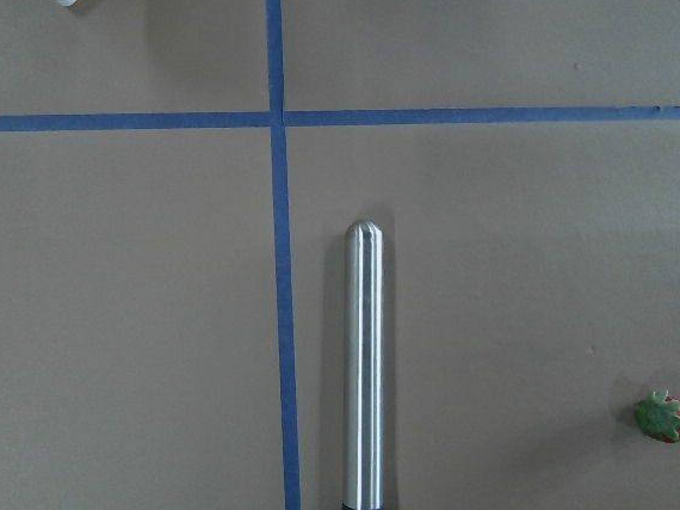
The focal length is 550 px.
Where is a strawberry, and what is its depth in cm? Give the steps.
Pixel: (657, 413)
Endpoints: (657, 393), (657, 438)
Span in the image = 438 − 393 = 45 px
True span ≈ 2.9 cm
Depth = focal length × true span ÷ span in the image = 550 × 2.9 ÷ 45 = 35.4 cm
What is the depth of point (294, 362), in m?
0.35
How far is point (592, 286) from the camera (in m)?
0.37
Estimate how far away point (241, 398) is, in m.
0.35
